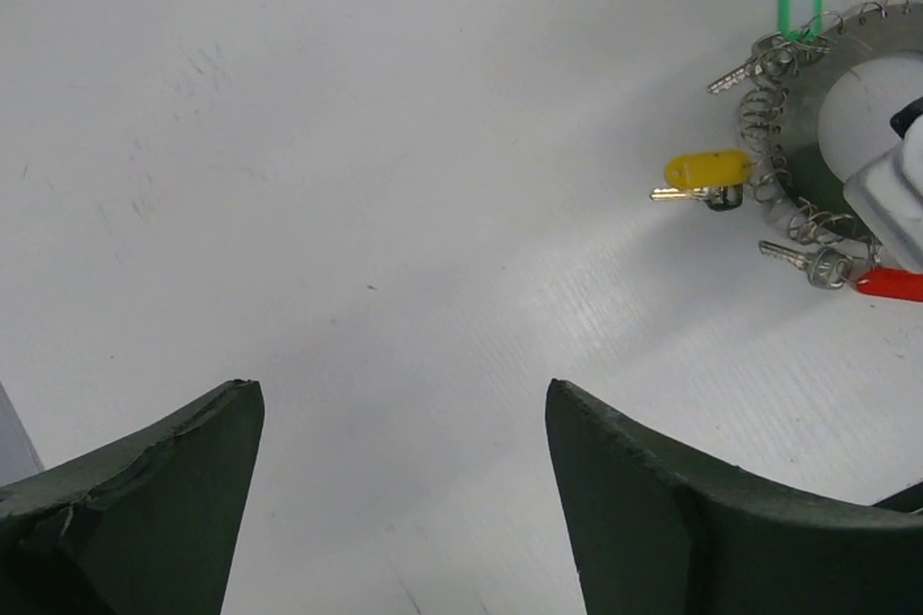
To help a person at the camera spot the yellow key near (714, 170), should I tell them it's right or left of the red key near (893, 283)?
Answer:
left
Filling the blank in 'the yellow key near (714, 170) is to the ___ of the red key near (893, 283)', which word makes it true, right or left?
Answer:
left
